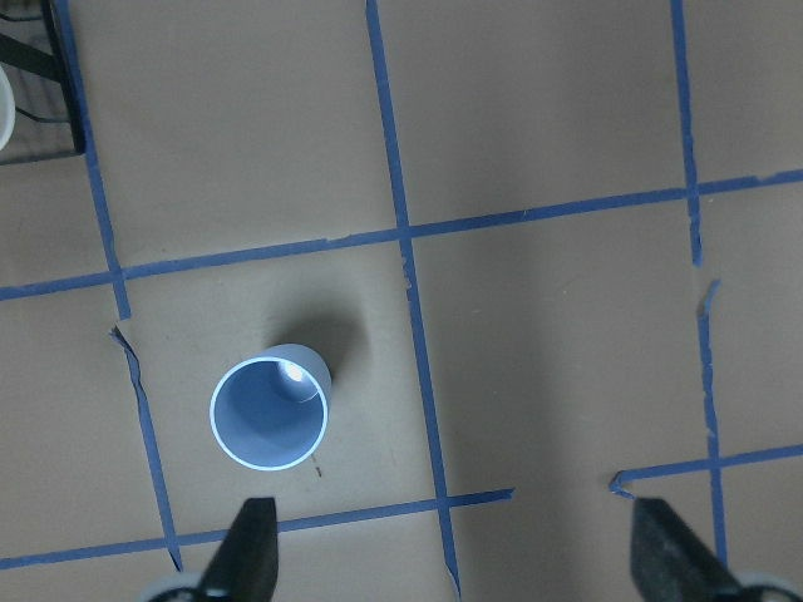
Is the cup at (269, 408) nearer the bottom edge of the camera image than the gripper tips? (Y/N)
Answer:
N
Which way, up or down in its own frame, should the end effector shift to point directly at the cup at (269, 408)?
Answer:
down
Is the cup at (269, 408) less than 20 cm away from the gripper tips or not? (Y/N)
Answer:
N
